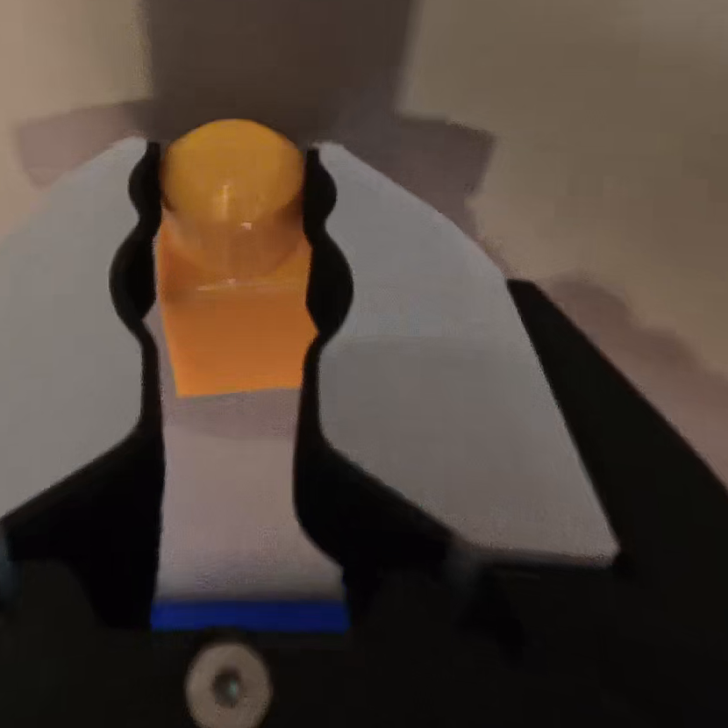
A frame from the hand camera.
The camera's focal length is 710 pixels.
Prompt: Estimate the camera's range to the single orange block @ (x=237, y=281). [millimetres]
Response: about 131 millimetres

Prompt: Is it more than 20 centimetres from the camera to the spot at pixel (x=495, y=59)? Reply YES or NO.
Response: NO

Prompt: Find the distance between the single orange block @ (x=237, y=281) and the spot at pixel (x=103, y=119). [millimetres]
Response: about 44 millimetres

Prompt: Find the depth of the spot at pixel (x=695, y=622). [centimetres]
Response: about 7.0 centimetres

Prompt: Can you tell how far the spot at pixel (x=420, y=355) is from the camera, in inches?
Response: about 3.4 inches

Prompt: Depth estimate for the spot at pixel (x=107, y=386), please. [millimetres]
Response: about 75 millimetres

